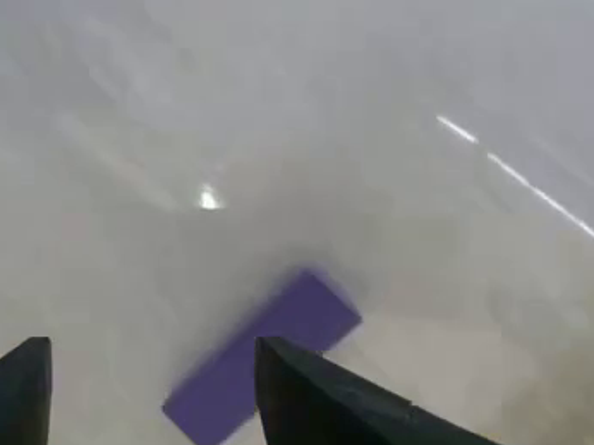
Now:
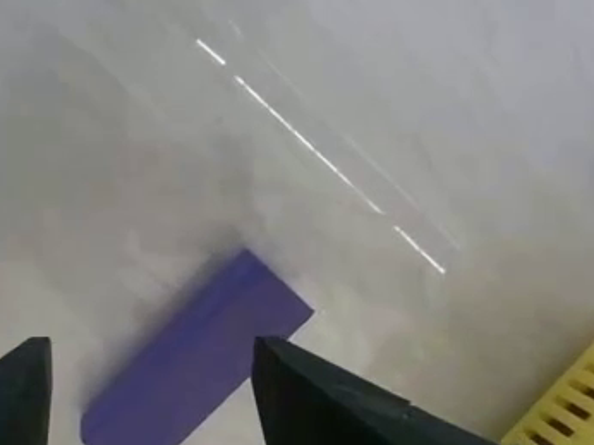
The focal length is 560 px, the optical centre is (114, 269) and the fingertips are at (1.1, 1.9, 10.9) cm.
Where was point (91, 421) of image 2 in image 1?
[174, 398]
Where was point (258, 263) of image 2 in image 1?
[315, 280]
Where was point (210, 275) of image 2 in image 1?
[281, 289]
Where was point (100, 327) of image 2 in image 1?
[189, 321]
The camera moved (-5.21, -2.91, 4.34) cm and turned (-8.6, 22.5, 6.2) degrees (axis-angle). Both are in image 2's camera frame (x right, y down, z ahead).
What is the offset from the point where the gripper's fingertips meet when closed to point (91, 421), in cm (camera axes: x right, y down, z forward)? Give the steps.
Match in image 1: (174, 398)
Lens distortion: small
With the camera's turn undone = (174, 398) rotated by (8.6, -22.5, -6.2) degrees = (-40, 319)
Shift in x = -40 - 91 = -131 px
Pixels from centre = -40 - 114 = -154 px
Depth = (focal length * move right - pixels from centre * move ahead) / shift = (560 * (-5.21) - (-154) * 4.34) / (-131) = (-2917.6 - (-668.36)) / (-131) = -2249.24 / (-131) = 17.2 cm
Right of the camera = (x - centre x) * depth / focal length = (91 - 114) * 17.2 / 560 = -0.7 cm
Down from the camera = (y - centre y) * depth / focal length = (421 - 269) * 17.2 / 560 = 4.7 cm
From the fingertips = (right, down, depth) - fingertips = (-0.7, 4.7, 17.2) - (1.1, 1.9, 10.9) = (-1.8, 2.8, 6.3) cm
Is that point where the fingertips would close? no
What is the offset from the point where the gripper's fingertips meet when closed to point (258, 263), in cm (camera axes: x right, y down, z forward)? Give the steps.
Match in image 1: (315, 280)
Lens distortion: small
With the camera's turn undone = (315, 280) rotated by (8.6, -22.5, -6.2) degrees = (83, 187)
Shift in x = 83 - 258 = -175 px
Pixels from centre = 83 - 114 = -31 px
Depth = (focal length * move right - pixels from centre * move ahead) / shift = (560 * (-5.21) - (-31) * 4.34) / (-175) = (-2917.6 - (-134.54)) / (-175) = -2783.06 / (-175) = 15.9 cm
Right of the camera = (x - centre x) * depth / focal length = (258 - 114) * 15.9 / 560 = 4.1 cm
Down from the camera = (y - centre y) * depth / focal length = (263 - 269) * 15.9 / 560 = -0.2 cm
From the fingertips = (right, down, depth) - fingertips = (4.1, -0.2, 15.9) - (1.1, 1.9, 10.9) = (3.0, -2.1, 5.0) cm
Is that point where the fingertips would close? no
